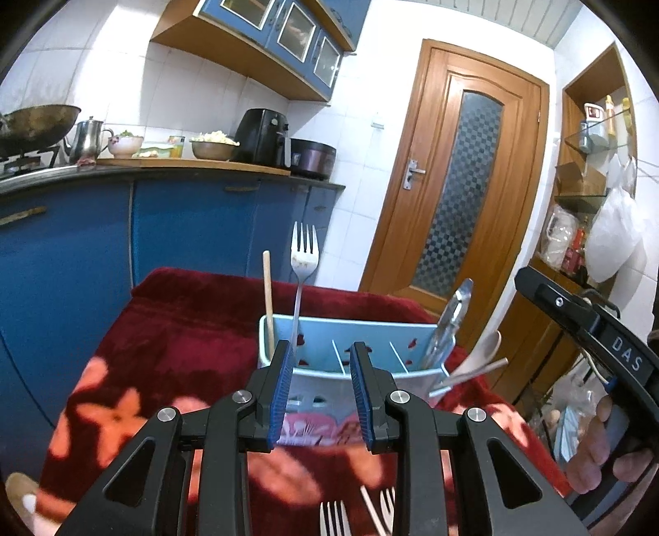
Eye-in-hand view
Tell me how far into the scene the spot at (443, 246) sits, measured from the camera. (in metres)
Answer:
1.352 metres
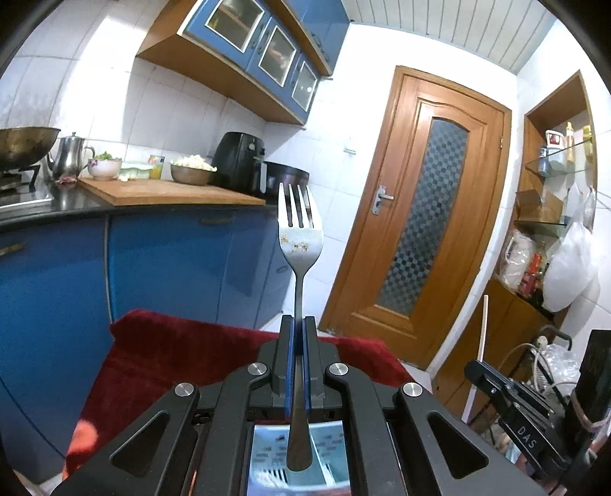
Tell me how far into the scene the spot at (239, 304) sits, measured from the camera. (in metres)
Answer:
1.055 metres
